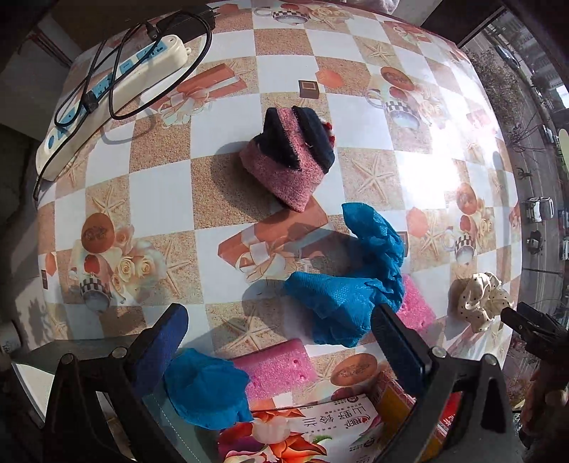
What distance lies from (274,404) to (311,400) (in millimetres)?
40

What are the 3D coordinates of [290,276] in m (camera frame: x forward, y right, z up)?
(0.169, 0.008, -0.026)

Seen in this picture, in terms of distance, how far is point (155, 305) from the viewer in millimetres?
173

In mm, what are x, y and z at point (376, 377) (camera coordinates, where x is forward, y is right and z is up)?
(194, 109, -151)

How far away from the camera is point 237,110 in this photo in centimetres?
17.5

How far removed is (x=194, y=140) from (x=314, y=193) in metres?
0.119

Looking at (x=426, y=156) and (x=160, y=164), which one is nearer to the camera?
(x=160, y=164)

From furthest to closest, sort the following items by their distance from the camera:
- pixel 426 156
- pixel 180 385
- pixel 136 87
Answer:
1. pixel 426 156
2. pixel 136 87
3. pixel 180 385

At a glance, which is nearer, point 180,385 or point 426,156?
point 180,385

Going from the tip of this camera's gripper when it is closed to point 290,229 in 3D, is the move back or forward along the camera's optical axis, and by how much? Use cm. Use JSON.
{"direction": "forward", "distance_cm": 5.2}

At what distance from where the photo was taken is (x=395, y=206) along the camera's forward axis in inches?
7.51

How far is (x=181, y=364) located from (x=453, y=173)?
0.355m

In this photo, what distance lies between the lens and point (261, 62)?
0.175 metres

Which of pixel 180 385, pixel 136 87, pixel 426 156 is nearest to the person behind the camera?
pixel 180 385

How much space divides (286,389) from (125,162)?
26.3 cm

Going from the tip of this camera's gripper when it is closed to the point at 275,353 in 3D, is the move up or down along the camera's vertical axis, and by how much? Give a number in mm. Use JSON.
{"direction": "down", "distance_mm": 59}

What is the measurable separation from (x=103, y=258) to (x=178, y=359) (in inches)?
4.91

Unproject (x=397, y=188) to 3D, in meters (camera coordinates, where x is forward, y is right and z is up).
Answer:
(0.191, 0.117, 0.054)

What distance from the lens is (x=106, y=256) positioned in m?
0.167

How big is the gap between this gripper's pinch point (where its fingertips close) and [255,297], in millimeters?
55

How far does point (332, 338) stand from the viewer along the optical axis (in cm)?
16.7

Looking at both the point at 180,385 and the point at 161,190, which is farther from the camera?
the point at 161,190

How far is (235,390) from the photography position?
12.1cm

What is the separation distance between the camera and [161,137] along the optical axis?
0.169m

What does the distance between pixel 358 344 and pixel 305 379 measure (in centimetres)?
6.4

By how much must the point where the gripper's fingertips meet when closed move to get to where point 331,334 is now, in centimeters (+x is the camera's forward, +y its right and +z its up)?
(3.5, 4.4, -4.0)

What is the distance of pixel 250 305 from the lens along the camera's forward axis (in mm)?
181
